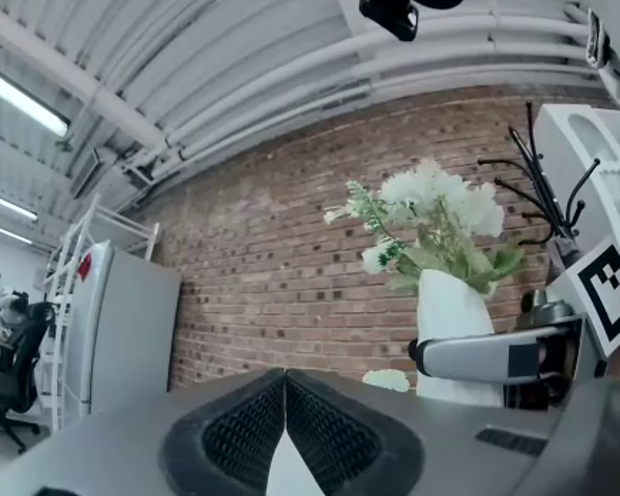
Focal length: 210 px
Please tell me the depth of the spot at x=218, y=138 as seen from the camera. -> 146 cm.
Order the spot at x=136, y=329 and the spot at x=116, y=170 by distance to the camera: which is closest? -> The spot at x=136, y=329.
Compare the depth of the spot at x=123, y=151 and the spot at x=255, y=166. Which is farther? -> The spot at x=123, y=151.
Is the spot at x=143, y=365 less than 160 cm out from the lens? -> Yes.
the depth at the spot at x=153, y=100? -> 138 cm.
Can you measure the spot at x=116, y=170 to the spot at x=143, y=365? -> 197 cm.
